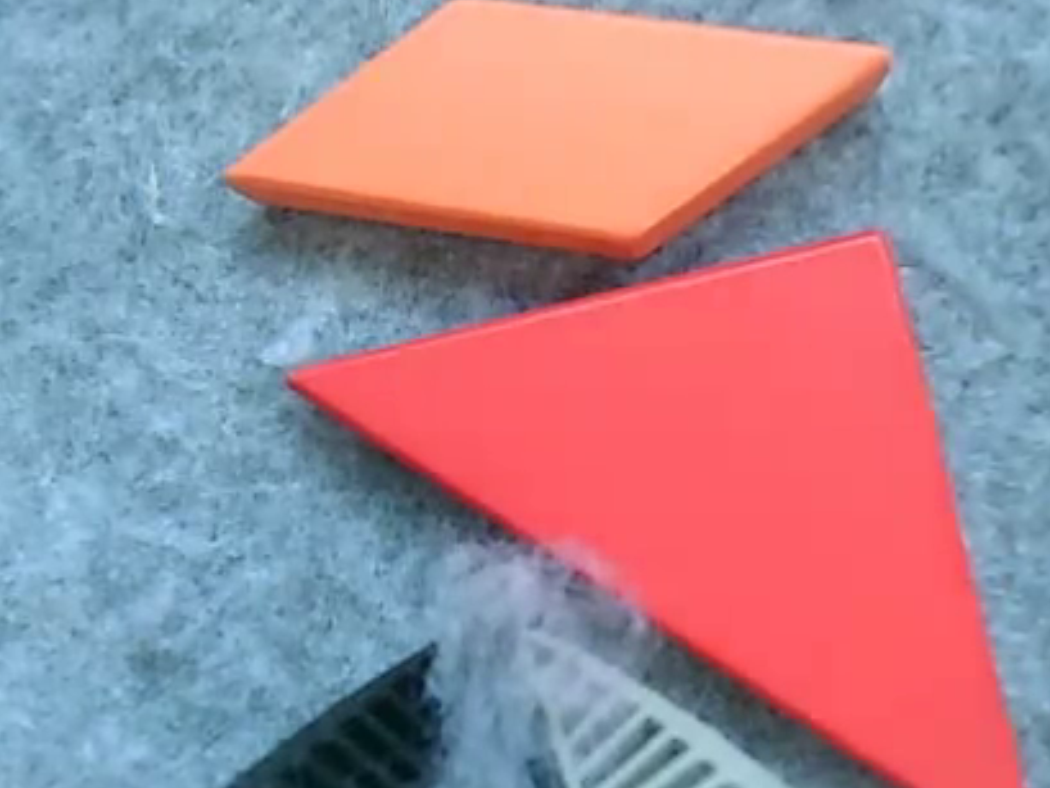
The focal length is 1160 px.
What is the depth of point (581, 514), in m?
0.123
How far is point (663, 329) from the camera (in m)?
0.123
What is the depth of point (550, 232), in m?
0.126
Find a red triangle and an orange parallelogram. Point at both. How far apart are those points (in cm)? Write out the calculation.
Red triangle: pixel (732, 476), depth ≈ 12.1 cm
Orange parallelogram: pixel (553, 114), depth ≈ 12.6 cm
Gap in the image plane ≈ 4.4 cm
Depth gap = 12.6 − 12.1 = 0.5 cm
Total distance = √(gap in the image plane² + depth gap²) = √(4.4² + 0.5²) = 4.4 cm
